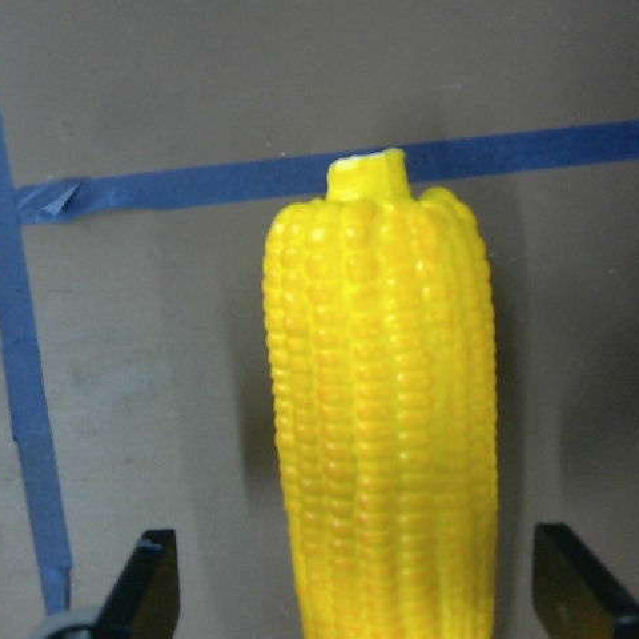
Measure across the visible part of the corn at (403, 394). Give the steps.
Physical size ≈ 4.8 cm
Opposite edges: (274, 400), (494, 391)
Size in pixels = √((494 - 274)² + (400 - 391)²) = 220 px
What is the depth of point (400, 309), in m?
0.12
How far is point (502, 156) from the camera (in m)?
0.16
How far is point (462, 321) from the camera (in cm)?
12.7
